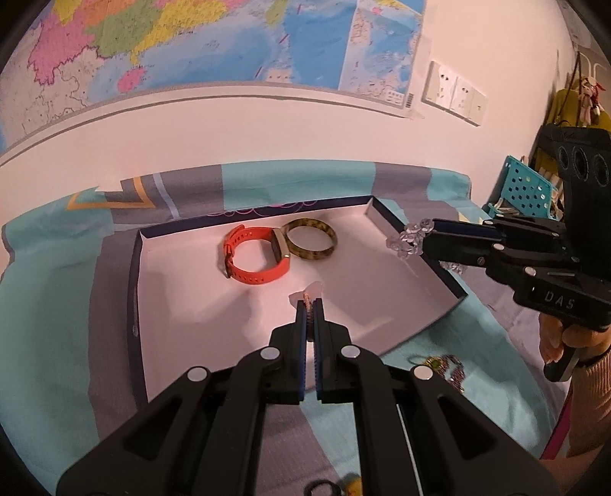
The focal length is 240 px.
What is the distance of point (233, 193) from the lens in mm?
305

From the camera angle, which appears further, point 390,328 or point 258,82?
point 258,82

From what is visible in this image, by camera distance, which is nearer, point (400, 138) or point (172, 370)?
point (172, 370)

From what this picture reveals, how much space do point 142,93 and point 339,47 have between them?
26.1cm

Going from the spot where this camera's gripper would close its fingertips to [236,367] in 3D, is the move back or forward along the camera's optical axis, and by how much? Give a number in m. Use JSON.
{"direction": "back", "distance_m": 0.060}

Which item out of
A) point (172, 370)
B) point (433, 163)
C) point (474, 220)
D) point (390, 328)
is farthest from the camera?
point (433, 163)

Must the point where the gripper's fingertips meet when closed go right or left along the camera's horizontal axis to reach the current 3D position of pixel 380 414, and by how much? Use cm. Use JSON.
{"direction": "right", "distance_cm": 2.0}

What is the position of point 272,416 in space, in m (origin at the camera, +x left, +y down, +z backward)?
(0.024, 0.118, -0.131)

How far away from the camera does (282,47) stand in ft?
0.69

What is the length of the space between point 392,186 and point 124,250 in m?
0.44

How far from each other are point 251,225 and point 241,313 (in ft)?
0.35

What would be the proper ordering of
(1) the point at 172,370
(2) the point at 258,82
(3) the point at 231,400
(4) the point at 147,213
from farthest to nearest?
(4) the point at 147,213, (2) the point at 258,82, (1) the point at 172,370, (3) the point at 231,400

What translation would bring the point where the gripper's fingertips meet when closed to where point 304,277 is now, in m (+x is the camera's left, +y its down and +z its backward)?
(0.002, -0.005, -0.097)

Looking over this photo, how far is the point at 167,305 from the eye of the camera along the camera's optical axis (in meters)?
0.17

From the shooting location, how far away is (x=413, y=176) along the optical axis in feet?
1.42

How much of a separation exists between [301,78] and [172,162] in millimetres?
204

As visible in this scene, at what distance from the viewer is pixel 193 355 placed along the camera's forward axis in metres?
0.15

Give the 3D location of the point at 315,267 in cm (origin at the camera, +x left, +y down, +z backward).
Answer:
(-0.8, 2.1, -24.0)

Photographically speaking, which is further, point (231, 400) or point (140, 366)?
point (140, 366)

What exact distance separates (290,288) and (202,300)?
0.265ft

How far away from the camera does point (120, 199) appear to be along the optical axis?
234mm

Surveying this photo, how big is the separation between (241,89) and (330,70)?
0.12 metres

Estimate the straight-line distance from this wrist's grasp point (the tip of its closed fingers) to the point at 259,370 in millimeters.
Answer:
63

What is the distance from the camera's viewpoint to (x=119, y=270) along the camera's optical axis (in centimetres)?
18.7

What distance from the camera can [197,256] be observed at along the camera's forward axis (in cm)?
22.1

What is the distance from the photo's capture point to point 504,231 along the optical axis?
123 mm

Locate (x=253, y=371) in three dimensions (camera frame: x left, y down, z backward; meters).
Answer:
(0.018, 0.042, -0.069)
